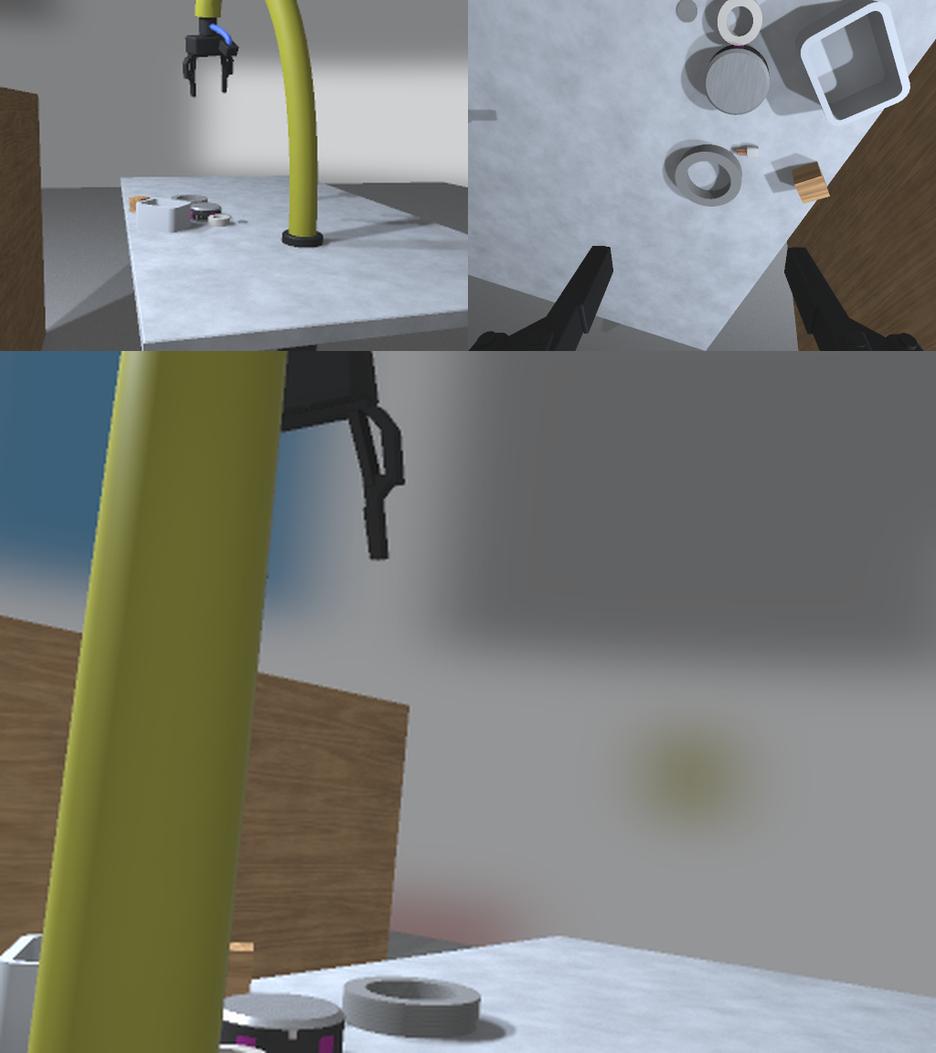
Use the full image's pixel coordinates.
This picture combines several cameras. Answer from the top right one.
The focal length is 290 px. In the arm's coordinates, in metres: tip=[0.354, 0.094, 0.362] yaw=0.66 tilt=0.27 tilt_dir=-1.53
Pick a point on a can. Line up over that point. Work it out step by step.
Can: pixel (737, 80)
Where the gripper would land: (736, 77)
Offset right in the image ≈ 0.001 m
Offset up in the image ≈ -0.003 m
Image right, in the arm's axes = (cos(yaw), sin(yaw)) = (cos(0.66), sin(0.66)) = (0.790, 0.613)
Image up, in the arm's axes = (-sin(yaw), cos(yaw)) = (-0.613, 0.790)
Move = offset right × image right + offset up × image up = 0.001 × (0.790, 0.613) + (-0.003) × (-0.613, 0.790) = (0.003, -0.002) m
Target = tip + move = (0.354, 0.094) + (0.003, -0.002) = (0.357, 0.092) m
Length of the move = √(0.003² + (-0.002)²) = 0.004 m
Lined up to begin with (within 0.02 m)? 0.004 < 0.02, so yes
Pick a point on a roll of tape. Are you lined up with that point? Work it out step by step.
Roll of tape: pixel (736, 36)
Where the gripper would land: (736, 77)
Offset right in the image ≈ -0.004 m
Offset up in the image ≈ 0.044 m
Image right, in the arm's axes = (cos(yaw), sin(yaw)) = (cos(0.66), sin(0.66)) = (0.790, 0.613)
Image up, in the arm's axes = (-sin(yaw), cos(yaw)) = (-0.613, 0.790)
Move = offset right × image right + offset up × image up = -0.004 × (0.790, 0.613) + 0.044 × (-0.613, 0.790) = (-0.030, 0.032) m
Target = tip + move = (0.354, 0.094) + (-0.030, 0.032) = (0.324, 0.126) m
Length of the move = √((-0.030)² + 0.032²) = 0.044 m
Lined up (within 0.02 m)? 0.044 ≥ 0.02, so no
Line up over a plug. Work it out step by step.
Plug: pixel (747, 151)
Where the gripper would land: (736, 77)
Offset right in the image ≈ 0.024 m
Offset up in the image ≈ -0.117 m
Image right, in the arm's axes = (cos(yaw), sin(yaw)) = (cos(0.66), sin(0.66)) = (0.790, 0.613)
Image up, in the arm's axes = (-sin(yaw), cos(yaw)) = (-0.613, 0.790)
Move = offset right × image right + offset up × image up = 0.024 × (0.790, 0.613) + (-0.117) × (-0.613, 0.790) = (0.091, -0.078) m
Target = tip + move = (0.354, 0.094) + (0.091, -0.078) = (0.445, 0.016) m
Length of the move = √(0.091² + (-0.078)²) = 0.120 m
Lined up to begin with (within 0.02 m)? 0.120 ≥ 0.02, so no
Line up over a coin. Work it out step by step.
Coin: pixel (686, 11)
Where the gripper would land: (736, 77)
Offset right in the image ≈ -0.068 m
Offset up in the image ≈ 0.068 m
Image right, in the arm's axes = (cos(yaw), sin(yaw)) = (cos(0.66), sin(0.66)) = (0.790, 0.613)
Image up, in the arm's axes = (-sin(yaw), cos(yaw)) = (-0.613, 0.790)
Move = offset right × image right + offset up × image up = -0.068 × (0.790, 0.613) + 0.068 × (-0.613, 0.790) = (-0.095, 0.012) m
Target = tip + move = (0.354, 0.094) + (-0.095, 0.012) = (0.259, 0.106) m
Length of the move = √((-0.095)² + 0.012²) = 0.096 m
Lined up to begin with (within 0.02 m)? 0.096 ≥ 0.02, so no
